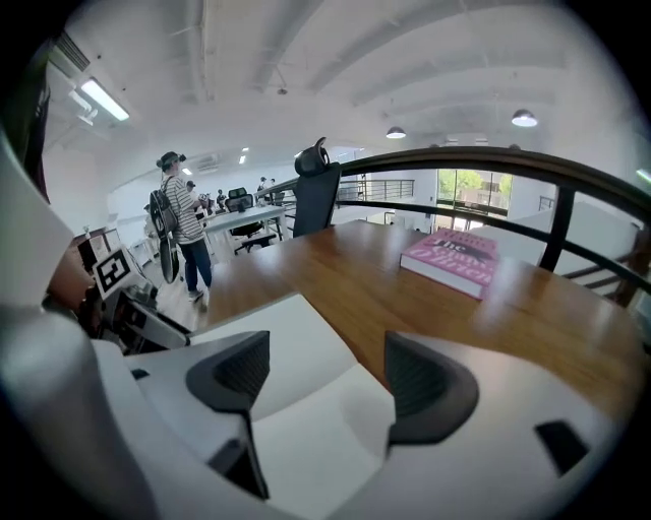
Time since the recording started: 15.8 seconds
does the camera sit more than 20 cm from pixel (330,373)
Answer yes or no.
Answer: No.
How far is it from pixel (322,128) over to the page at pixel (294,345)? (in centimeters) Use a full sentence.
Answer: The actual distance between pixel (322,128) and the page at pixel (294,345) is close to 512.7 cm.
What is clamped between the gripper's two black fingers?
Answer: Nothing
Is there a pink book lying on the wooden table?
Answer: Yes, a pink book is lying on the wooden table.
How far from the camera would you say the page at pixel (294,345) is? (in centimeters) Use a full sentence.
Answer: In camera coordinates, the page at pixel (294,345) has a depth of 16.2 cm.
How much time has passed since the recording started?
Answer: 15.8 seconds have passed since the recording started.
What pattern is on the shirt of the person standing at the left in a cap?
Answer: The shirt has a striped pattern.
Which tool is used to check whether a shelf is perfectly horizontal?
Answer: A spirit level
